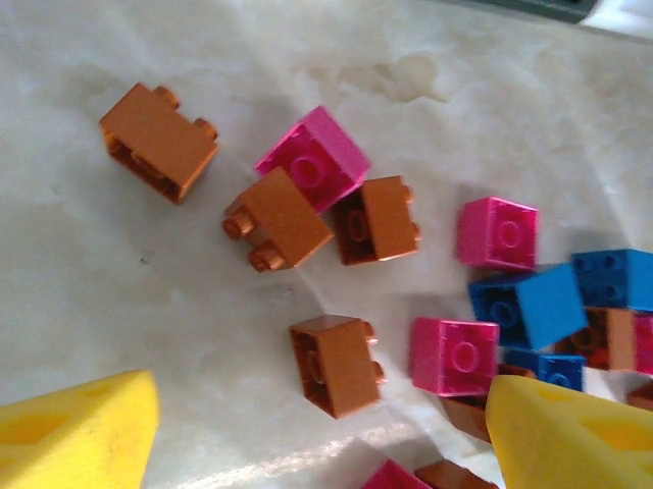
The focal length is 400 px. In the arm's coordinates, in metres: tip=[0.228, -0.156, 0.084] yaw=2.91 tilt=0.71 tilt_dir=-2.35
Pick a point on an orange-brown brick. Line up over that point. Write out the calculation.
Orange-brown brick: pixel (335, 364)
Spot straight below the gripper: (246, 355)
Offset right in the image ≈ 0.024 m
Offset up in the image ≈ -0.001 m
Image right, in the arm's axes = (cos(yaw), sin(yaw)) = (cos(2.91), sin(2.91)) = (-0.973, 0.230)
Image up, in the arm's axes = (-sin(yaw), cos(yaw)) = (-0.230, -0.973)
Move = offset right × image right + offset up × image up = 0.024 × (-0.973, 0.230) + (-0.001) × (-0.230, -0.973) = (-0.023, 0.006) m
New position = tip + move = (0.228, -0.156) + (-0.023, 0.006) = (0.205, -0.150) m
Length of the move = √((-0.023)² + 0.006²) = 0.024 m
Lined up before the move (within 0.02 m)? 0.024 ≥ 0.02, so no
